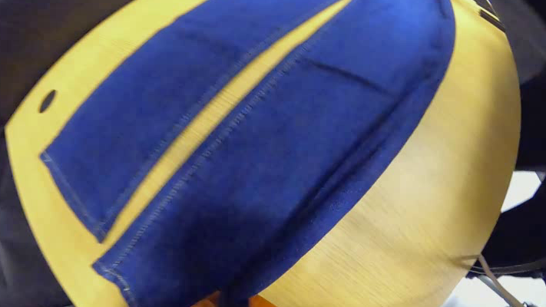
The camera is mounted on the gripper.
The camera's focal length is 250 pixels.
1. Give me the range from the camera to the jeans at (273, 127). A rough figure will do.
21 cm
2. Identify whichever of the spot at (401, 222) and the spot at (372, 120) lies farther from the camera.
The spot at (372, 120)
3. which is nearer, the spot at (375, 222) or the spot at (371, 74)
The spot at (375, 222)
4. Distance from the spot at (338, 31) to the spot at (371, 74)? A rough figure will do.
8 cm
